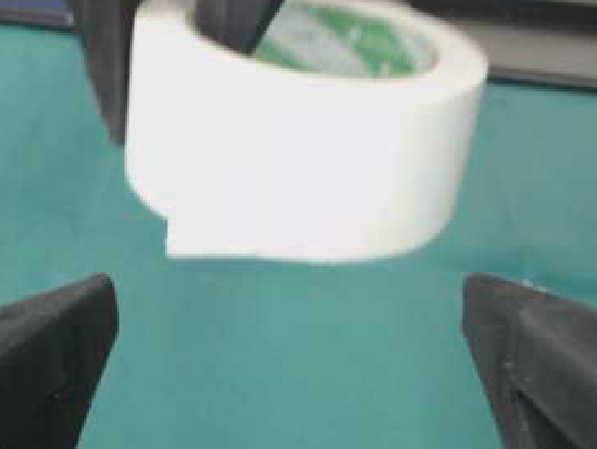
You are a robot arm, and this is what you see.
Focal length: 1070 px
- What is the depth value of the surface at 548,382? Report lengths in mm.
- approx. 120 mm
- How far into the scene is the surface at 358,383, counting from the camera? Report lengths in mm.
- approx. 556 mm
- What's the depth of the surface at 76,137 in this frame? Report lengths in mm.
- approx. 727 mm
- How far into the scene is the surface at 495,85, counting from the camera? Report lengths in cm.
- approx. 90.8 cm
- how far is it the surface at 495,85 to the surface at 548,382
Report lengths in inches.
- approx. 31.9 in
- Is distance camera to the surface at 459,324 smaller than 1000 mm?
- yes
